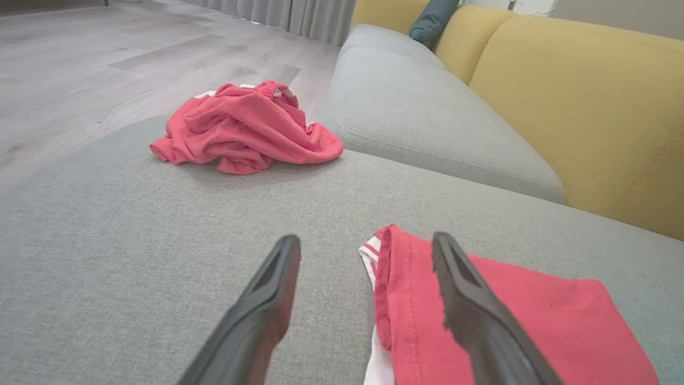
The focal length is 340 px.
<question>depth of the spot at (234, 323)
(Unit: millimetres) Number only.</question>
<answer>72</answer>
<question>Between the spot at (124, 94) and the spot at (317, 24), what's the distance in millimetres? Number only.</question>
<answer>2636</answer>
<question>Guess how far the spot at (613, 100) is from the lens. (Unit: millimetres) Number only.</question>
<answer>690</answer>
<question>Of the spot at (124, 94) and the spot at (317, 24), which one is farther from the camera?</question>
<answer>spot at (317, 24)</answer>
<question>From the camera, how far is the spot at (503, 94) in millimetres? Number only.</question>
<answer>1206</answer>
